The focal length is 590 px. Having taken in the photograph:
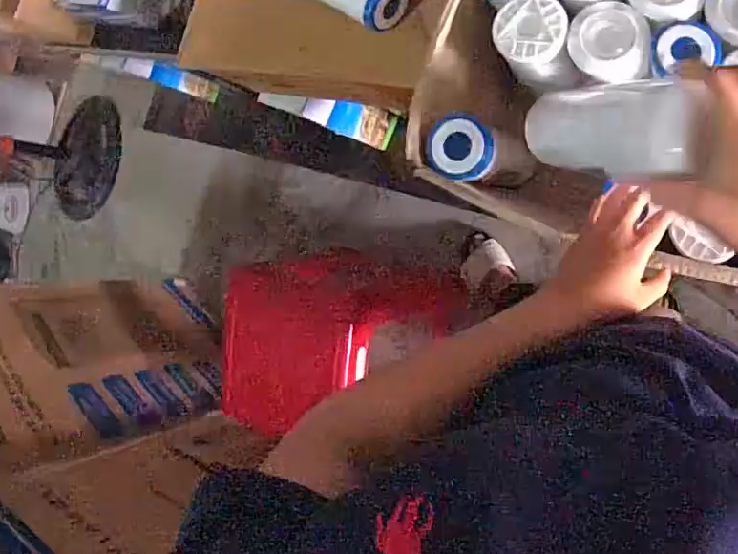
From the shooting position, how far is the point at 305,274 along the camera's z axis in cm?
144.1

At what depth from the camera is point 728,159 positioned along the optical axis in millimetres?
257

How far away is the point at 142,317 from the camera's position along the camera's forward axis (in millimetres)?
1400

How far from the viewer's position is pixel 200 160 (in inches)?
65.11

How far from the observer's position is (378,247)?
1.378 metres

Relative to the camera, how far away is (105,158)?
188.2cm

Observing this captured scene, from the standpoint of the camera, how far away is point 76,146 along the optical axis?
196.8 centimetres

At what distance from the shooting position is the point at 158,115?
5.632 feet

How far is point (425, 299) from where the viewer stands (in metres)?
1.235
